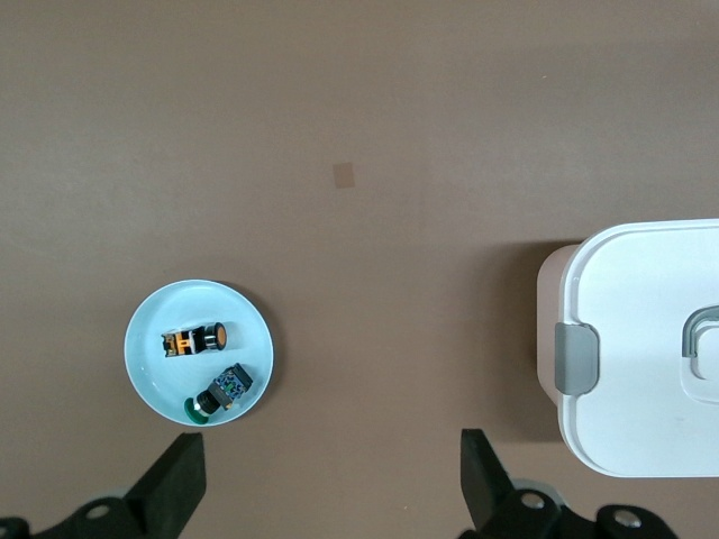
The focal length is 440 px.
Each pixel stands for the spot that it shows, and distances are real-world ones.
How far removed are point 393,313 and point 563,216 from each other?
0.780 ft

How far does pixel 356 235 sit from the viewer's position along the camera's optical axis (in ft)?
1.75

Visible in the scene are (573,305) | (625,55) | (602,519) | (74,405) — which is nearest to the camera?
(602,519)

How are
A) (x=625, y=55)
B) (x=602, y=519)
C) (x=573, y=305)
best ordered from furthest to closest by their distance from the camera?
(x=625, y=55) → (x=573, y=305) → (x=602, y=519)

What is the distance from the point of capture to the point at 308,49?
20.21 inches

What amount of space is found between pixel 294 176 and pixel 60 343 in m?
0.37

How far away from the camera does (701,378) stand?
15.36 inches

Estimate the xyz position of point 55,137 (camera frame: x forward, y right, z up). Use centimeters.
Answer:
(52.9, -37.7, 16.8)

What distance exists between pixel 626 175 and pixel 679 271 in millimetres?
185

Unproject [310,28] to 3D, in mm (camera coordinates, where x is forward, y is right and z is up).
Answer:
(511, -62, 290)

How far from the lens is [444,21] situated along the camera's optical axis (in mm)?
508

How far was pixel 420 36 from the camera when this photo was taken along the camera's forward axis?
510 mm

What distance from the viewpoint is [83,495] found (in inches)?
22.58

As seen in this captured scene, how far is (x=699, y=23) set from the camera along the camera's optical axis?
0.50 metres

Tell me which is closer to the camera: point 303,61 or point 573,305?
point 573,305

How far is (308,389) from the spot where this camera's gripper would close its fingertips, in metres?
0.40

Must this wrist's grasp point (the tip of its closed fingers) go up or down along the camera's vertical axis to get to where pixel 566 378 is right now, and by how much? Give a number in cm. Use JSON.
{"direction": "down", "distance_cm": 3.2}

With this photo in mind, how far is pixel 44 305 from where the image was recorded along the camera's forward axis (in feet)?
1.80

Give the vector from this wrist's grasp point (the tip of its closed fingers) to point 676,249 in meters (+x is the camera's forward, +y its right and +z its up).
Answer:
(0.214, 0.285, 0.084)

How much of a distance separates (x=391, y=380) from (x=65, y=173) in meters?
0.48

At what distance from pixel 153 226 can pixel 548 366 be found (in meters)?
0.48

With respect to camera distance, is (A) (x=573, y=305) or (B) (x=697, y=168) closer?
(A) (x=573, y=305)

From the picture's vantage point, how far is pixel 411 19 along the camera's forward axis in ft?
1.67

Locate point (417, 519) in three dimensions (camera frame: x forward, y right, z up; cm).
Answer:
(56.7, 7.1, -32.1)

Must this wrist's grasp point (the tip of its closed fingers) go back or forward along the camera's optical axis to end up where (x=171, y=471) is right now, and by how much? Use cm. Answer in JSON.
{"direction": "back", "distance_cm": 4.1}

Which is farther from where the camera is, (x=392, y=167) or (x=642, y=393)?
(x=392, y=167)

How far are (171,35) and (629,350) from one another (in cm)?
60.0
